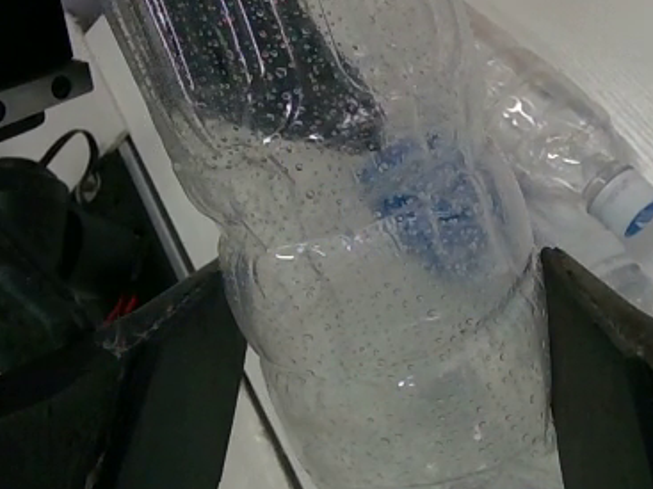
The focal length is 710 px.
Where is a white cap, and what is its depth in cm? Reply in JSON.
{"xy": [627, 201], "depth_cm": 33.8}
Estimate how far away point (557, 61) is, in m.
0.413
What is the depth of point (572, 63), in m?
0.408
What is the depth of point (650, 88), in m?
0.382
